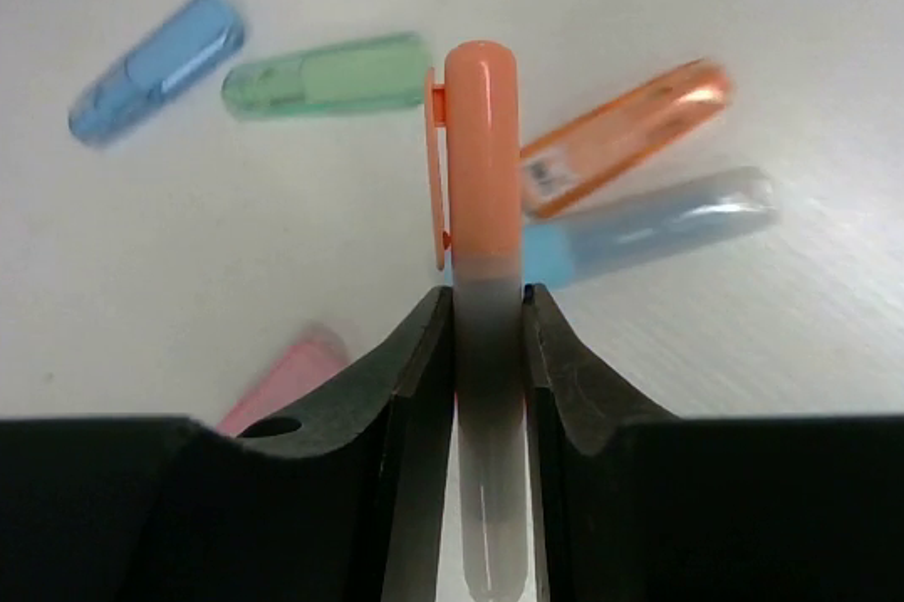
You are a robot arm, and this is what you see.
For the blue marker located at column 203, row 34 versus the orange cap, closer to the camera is the orange cap.
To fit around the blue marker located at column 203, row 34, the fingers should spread 1.0 inches.
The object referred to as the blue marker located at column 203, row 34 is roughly 3.2 inches long.
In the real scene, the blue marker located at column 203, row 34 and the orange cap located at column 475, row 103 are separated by 7.1 inches, point to point.
